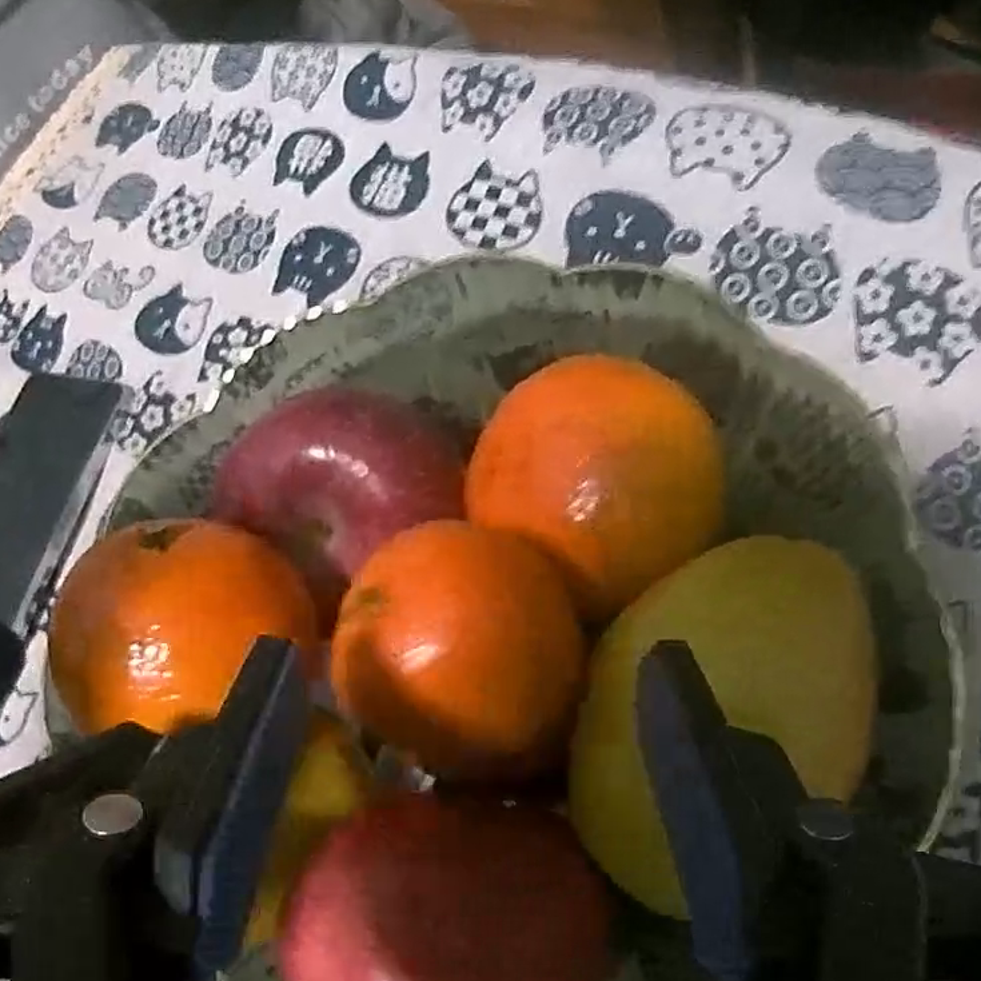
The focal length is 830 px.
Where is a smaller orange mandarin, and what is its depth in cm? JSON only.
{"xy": [454, 647], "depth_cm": 15.2}
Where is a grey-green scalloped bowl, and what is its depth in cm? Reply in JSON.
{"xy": [824, 407], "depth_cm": 17.1}
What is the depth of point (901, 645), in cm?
14.4
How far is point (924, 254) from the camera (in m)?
0.21
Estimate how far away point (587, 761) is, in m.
0.15
